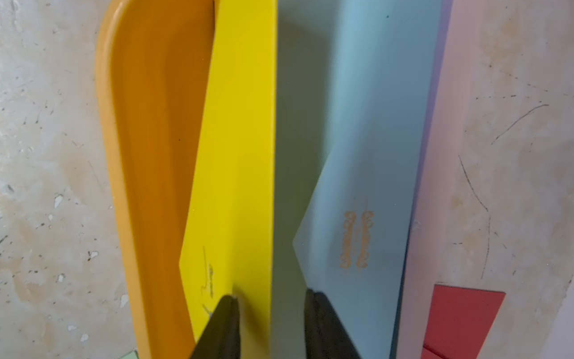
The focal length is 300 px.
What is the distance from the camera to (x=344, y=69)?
134 mm

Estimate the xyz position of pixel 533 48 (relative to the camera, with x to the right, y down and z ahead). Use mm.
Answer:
(202, -102, 247)

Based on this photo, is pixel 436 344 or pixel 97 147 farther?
pixel 436 344

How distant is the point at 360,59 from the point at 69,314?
23.4 cm

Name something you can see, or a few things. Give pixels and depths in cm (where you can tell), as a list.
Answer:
- pink envelope [452,113]: 14.4 cm
- yellow envelope [243,113]
- light blue envelope [355,90]: 13.6 cm

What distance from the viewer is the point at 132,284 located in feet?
0.43

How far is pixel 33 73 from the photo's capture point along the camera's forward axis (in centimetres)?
14.8

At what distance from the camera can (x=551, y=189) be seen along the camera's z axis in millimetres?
316

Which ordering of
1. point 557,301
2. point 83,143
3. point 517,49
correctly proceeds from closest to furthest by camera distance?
point 83,143 → point 517,49 → point 557,301

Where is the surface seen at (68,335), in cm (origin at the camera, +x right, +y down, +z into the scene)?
(-14.8, 9.7, 21.0)

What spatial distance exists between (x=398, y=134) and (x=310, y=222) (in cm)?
5.9

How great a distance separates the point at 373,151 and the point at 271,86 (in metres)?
0.09

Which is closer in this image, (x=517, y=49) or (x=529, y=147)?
(x=517, y=49)

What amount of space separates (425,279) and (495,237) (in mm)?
189

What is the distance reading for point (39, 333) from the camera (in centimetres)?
20.3

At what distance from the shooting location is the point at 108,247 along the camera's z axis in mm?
196

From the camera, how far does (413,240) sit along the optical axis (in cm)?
16.5

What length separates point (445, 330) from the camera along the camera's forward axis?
339mm
